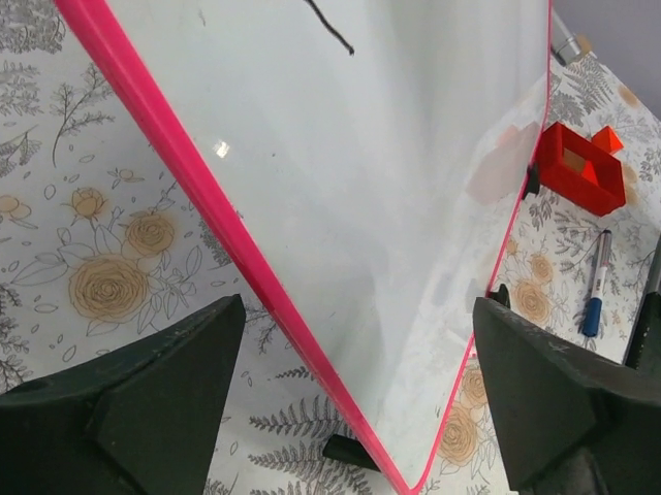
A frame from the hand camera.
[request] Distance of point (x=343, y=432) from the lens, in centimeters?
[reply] Point (x=343, y=432) lies at roughly 27.2 centimeters from the camera.
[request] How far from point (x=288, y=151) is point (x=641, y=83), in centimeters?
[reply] The direct distance between point (x=641, y=83) and point (x=288, y=151) works out to 77.9 centimeters.
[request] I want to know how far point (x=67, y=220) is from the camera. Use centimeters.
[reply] From the viewpoint of this photo, point (x=67, y=220) is 26.6 centimeters away.
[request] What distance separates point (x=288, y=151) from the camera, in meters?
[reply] Point (x=288, y=151) appears at a camera distance of 0.113 meters.
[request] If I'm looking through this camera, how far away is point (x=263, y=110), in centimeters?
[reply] In this image, the depth of point (x=263, y=110) is roughly 10.4 centimeters.
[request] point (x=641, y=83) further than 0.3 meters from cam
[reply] yes
